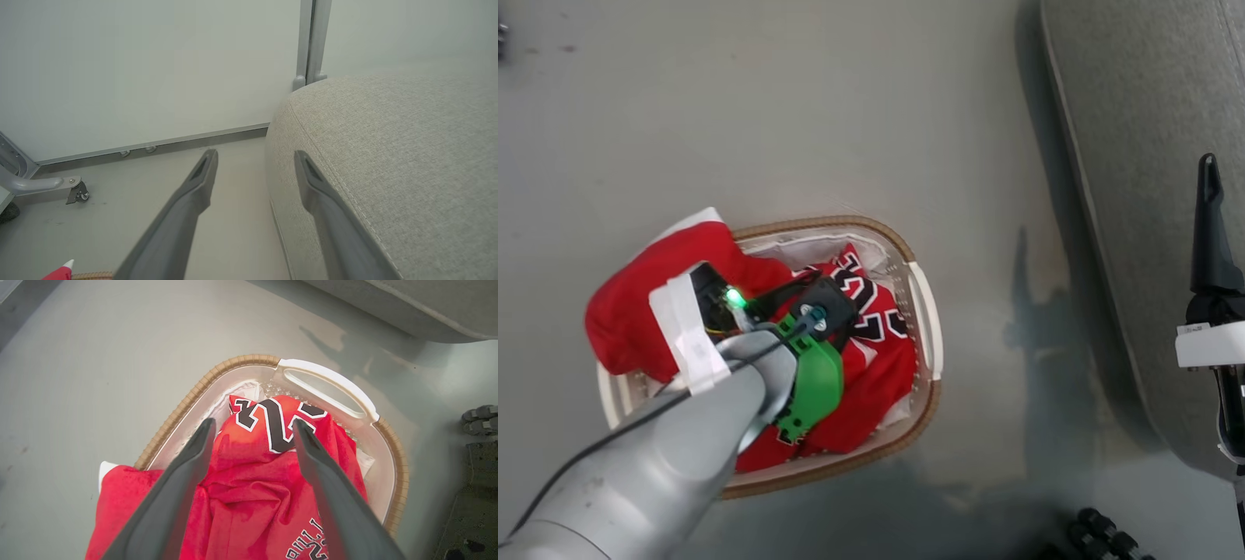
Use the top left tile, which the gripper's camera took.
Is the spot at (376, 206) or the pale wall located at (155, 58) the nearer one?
spot at (376, 206)

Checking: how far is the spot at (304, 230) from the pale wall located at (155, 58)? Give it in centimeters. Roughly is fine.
53

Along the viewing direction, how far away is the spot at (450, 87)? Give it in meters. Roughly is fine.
0.23

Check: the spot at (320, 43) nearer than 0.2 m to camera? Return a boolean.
False

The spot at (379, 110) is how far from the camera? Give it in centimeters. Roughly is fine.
23

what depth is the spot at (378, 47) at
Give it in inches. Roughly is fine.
22

